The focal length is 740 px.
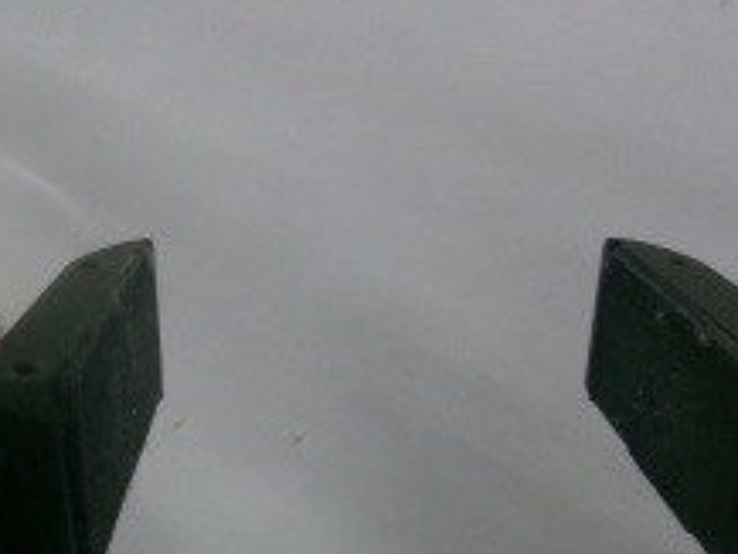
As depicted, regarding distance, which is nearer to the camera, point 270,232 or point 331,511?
point 331,511

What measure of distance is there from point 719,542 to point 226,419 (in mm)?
106

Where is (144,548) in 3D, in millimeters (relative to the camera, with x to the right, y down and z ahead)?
(-45, 55, 147)

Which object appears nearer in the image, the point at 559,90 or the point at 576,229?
the point at 576,229

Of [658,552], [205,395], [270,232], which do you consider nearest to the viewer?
[658,552]

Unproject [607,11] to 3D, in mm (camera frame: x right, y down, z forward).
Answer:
(68, -76, 214)

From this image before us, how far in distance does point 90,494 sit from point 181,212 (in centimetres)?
12.6

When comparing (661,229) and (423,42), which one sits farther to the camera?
(423,42)

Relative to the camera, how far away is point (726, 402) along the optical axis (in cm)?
7.5

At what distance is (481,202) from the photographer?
0.602ft

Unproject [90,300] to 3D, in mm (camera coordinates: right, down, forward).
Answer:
(-31, 3, 80)

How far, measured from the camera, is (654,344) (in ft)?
0.285

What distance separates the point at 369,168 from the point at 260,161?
0.029 m

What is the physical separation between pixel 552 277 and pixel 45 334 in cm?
12.4

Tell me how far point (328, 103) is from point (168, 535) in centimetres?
11.9

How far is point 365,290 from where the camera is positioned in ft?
0.568

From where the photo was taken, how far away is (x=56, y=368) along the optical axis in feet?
0.218

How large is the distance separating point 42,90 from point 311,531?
0.154m

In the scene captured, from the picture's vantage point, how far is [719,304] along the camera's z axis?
8.3 centimetres

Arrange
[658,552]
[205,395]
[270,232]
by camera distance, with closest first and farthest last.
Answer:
[658,552] → [205,395] → [270,232]

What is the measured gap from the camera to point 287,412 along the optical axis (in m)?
0.160

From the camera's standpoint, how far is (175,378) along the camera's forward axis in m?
0.165

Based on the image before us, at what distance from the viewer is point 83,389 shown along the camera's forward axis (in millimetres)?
69
